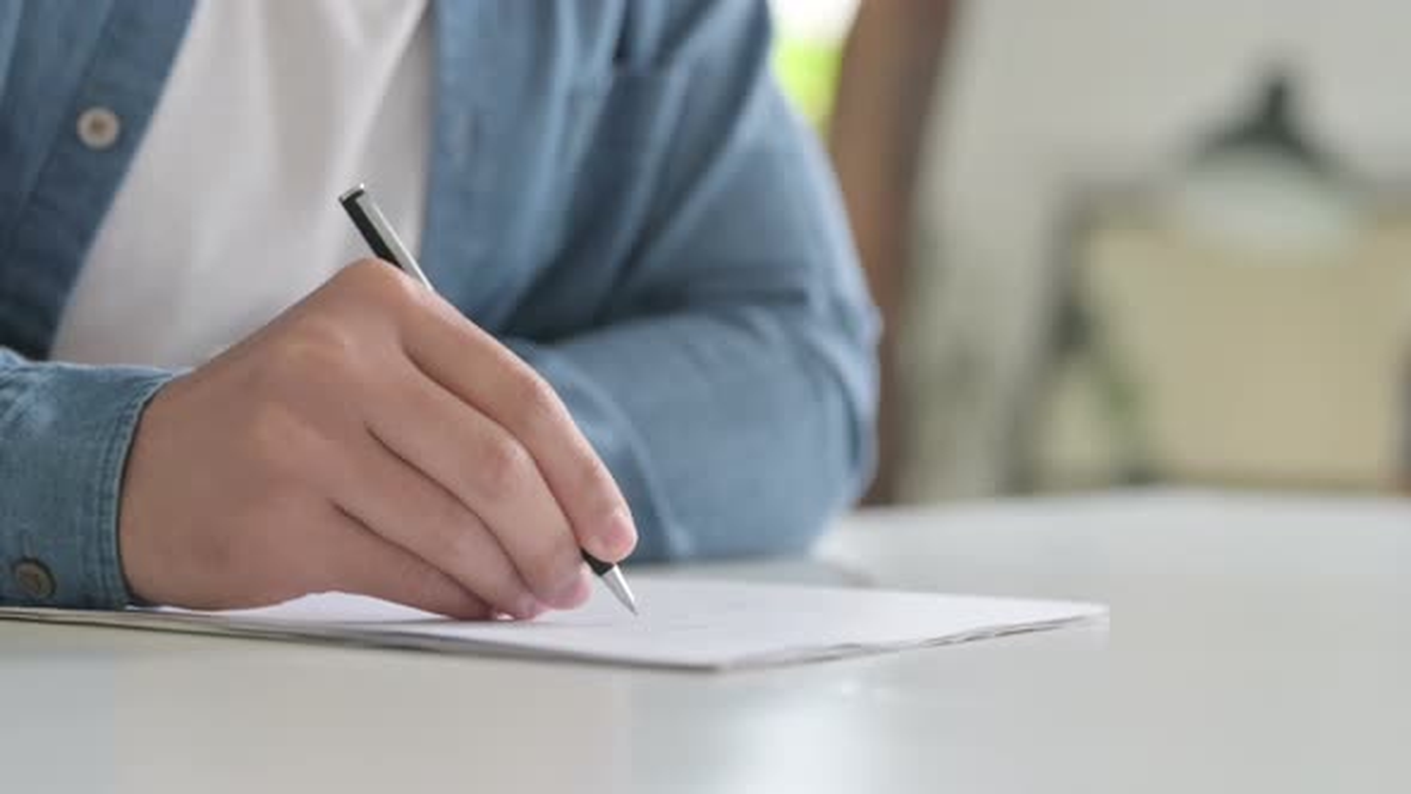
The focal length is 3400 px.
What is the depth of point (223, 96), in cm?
106.5
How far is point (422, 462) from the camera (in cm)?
79.0
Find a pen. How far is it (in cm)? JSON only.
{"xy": [410, 266], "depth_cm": 83.3}
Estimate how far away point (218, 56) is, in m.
1.065
